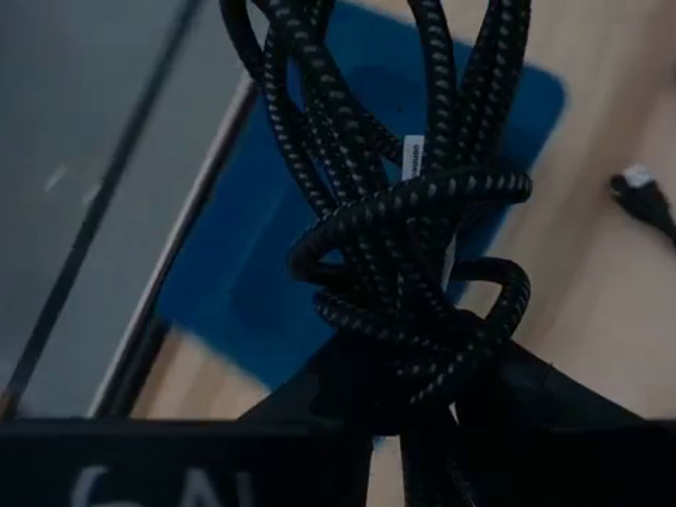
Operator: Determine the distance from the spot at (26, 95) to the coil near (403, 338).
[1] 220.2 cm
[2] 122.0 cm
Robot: [1] 220.2 cm
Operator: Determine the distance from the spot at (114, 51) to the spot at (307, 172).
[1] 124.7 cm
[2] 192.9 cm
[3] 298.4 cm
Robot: [2] 192.9 cm
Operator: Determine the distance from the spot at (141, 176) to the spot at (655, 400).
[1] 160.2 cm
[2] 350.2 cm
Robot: [1] 160.2 cm
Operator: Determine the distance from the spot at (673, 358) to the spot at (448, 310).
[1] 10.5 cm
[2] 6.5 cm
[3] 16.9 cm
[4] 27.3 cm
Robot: [4] 27.3 cm
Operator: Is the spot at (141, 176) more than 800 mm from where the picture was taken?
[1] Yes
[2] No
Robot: [1] Yes
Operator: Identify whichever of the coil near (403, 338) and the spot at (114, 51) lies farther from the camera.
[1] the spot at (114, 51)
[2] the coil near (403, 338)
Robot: [1] the spot at (114, 51)
